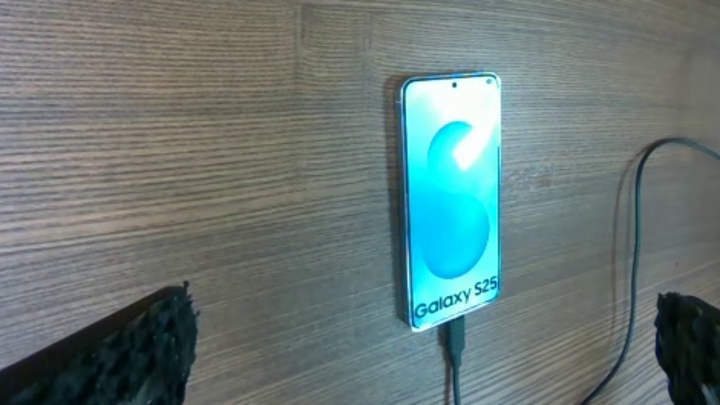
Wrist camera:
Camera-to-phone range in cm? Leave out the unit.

27.8

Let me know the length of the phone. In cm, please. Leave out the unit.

14.4

